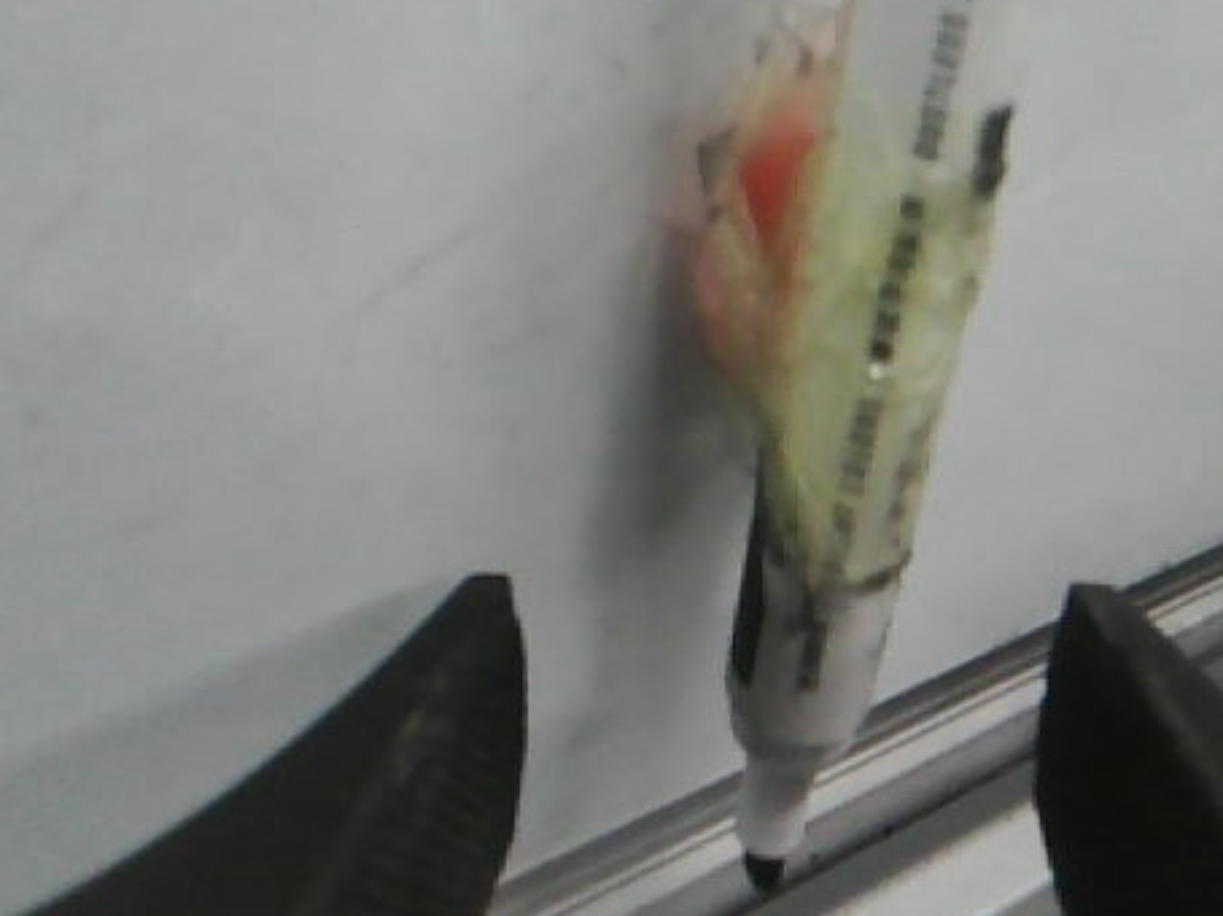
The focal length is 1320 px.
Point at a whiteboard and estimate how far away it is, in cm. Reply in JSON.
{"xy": [335, 9], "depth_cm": 10.0}
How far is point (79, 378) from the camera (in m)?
0.100
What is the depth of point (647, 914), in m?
0.175
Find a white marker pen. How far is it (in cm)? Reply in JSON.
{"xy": [890, 211], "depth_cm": 10.3}
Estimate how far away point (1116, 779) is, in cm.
9.5
